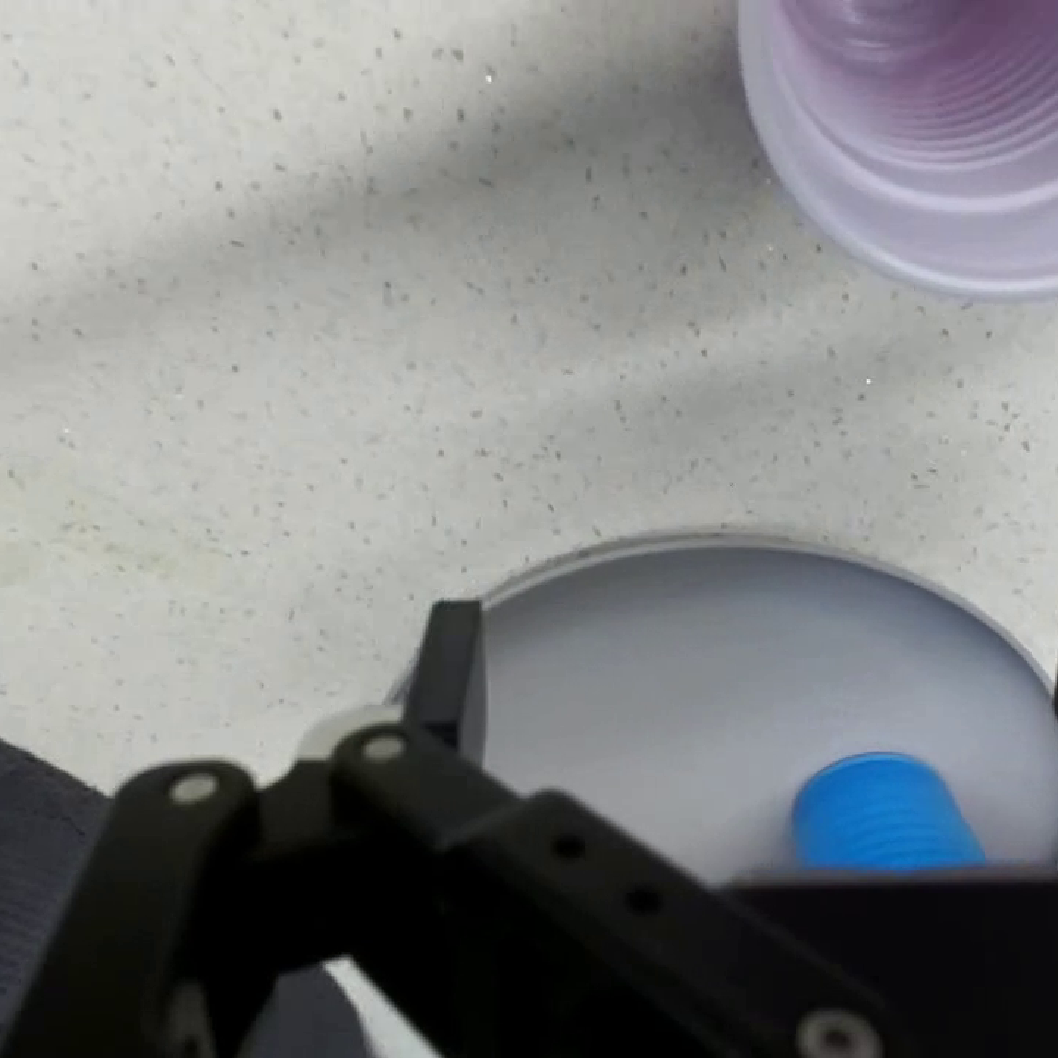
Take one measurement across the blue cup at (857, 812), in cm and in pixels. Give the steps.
Actual size: about 5.9 cm
Endpoints: (791, 812), (961, 812)
Apparent size = 961 - 791 = 170 px
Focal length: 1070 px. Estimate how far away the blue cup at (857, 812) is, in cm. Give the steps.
Distance from the camera = focal length * actual size / apparent size = 1070 * 5.9 / 170 = 37.1 cm
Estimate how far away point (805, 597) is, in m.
0.35
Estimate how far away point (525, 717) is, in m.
0.39
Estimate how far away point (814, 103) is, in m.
0.21
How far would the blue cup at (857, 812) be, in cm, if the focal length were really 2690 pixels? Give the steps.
Distance from the camera = focal length * actual size / apparent size = 2690 * 5.9 / 170 = 93.4 cm
